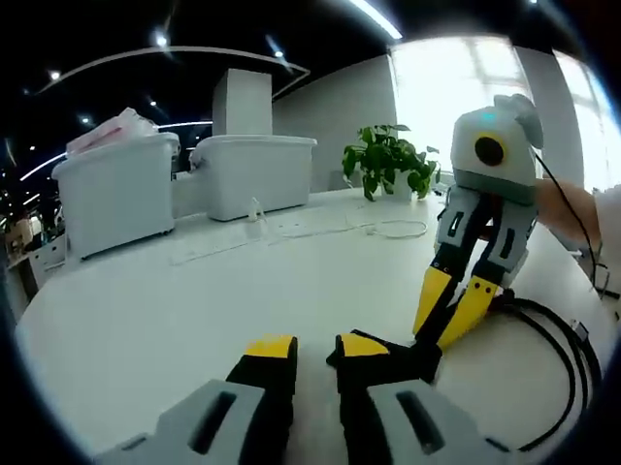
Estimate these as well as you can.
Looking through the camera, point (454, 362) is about 90 millimeters away.
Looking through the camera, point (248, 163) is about 536 millimeters away.
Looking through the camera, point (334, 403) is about 82 millimeters away.
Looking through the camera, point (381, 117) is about 2208 millimeters away.
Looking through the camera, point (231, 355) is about 115 millimeters away.
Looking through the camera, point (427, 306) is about 116 millimeters away.
